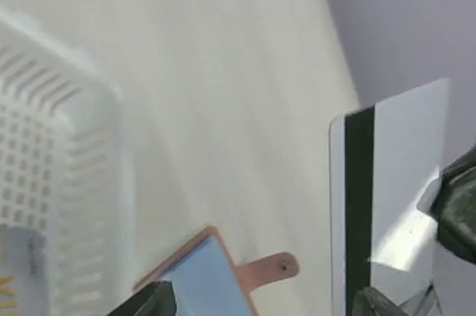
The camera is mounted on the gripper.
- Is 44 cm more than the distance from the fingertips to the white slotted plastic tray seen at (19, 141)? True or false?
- True
